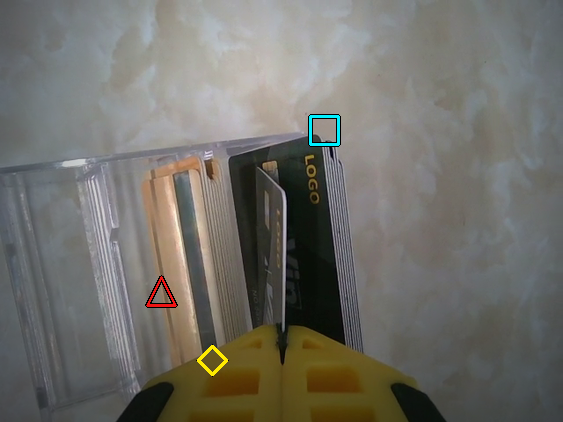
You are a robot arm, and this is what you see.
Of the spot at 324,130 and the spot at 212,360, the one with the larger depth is the spot at 324,130.
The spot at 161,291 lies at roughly 6in from the camera.
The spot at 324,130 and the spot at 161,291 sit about 5in from each other.
